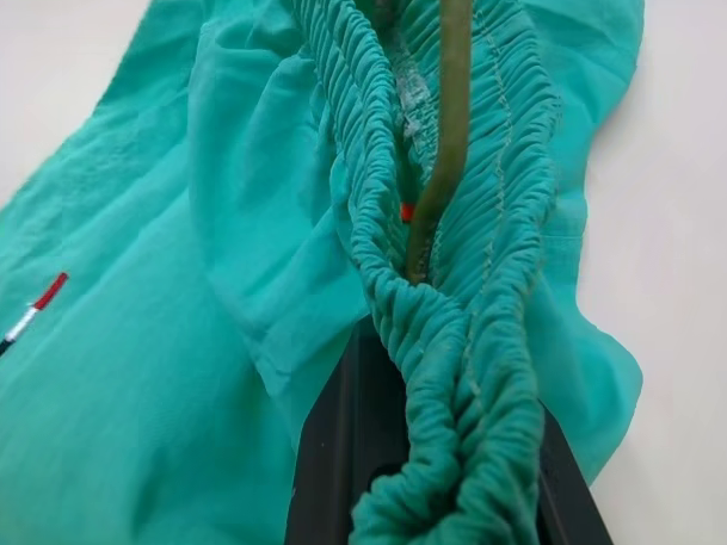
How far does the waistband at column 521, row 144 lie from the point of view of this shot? 8.5 cm
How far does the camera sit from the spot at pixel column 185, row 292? 12.9 cm
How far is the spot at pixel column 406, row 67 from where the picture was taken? 11.5 cm
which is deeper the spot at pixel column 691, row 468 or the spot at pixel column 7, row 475 the spot at pixel column 691, row 468
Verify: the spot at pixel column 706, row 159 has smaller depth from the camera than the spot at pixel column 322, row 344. no
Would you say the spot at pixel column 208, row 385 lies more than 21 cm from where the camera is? no
